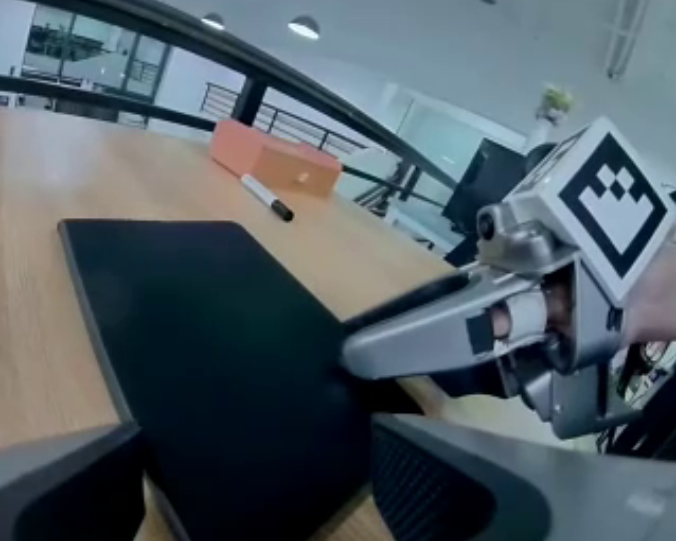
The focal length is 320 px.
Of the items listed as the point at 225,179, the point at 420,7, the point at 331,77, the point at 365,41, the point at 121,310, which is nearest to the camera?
the point at 121,310

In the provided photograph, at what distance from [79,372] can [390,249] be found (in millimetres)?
508

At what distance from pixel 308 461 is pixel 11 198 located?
0.905 ft

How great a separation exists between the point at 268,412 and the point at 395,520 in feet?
0.203

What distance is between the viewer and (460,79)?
4649mm

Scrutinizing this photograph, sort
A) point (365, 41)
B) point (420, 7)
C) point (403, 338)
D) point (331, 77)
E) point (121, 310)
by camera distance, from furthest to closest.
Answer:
1. point (331, 77)
2. point (365, 41)
3. point (420, 7)
4. point (403, 338)
5. point (121, 310)

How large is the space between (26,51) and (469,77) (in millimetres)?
8024

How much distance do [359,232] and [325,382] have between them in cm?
41.9

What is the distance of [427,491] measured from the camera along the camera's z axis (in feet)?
0.255

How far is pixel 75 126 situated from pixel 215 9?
7083 millimetres

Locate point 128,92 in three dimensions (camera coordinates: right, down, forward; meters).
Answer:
(-4.572, -4.168, 5.640)

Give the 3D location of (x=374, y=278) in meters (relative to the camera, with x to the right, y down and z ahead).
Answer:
(0.044, 0.010, 0.392)

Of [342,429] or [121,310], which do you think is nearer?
[121,310]

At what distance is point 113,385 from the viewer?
0.337ft

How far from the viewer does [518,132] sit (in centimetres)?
474.8

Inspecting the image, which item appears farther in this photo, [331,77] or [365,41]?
[331,77]

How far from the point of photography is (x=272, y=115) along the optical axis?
20.419 ft

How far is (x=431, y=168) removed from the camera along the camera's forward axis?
211.5 centimetres

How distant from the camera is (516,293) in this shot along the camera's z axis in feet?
0.518

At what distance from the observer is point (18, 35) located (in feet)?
10.441

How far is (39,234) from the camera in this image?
153mm

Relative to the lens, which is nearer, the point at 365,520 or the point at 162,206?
the point at 365,520

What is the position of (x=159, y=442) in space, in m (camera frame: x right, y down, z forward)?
(-0.059, 0.062, 0.092)
